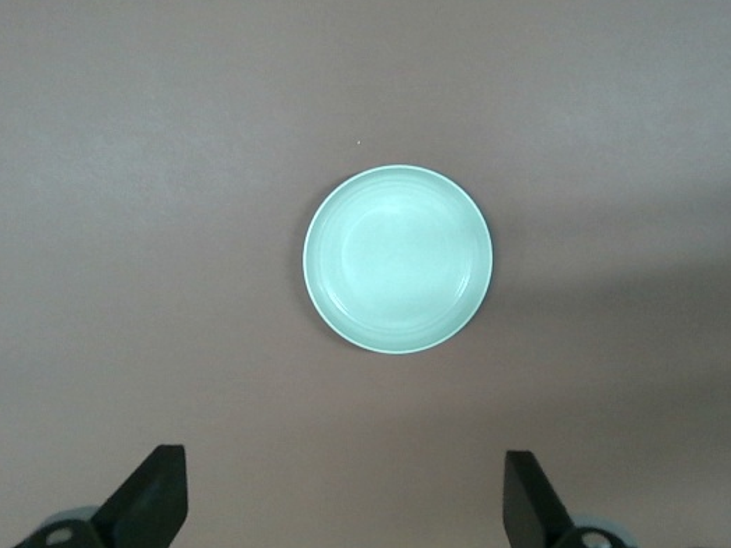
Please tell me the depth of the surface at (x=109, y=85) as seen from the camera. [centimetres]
approximately 51.9 cm
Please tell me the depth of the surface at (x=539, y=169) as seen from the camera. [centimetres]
approximately 51.6 cm
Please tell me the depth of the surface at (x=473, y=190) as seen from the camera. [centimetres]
approximately 52.3 cm
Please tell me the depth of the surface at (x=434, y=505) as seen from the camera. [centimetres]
approximately 56.6 cm
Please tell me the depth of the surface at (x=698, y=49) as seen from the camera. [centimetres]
approximately 49.5 cm
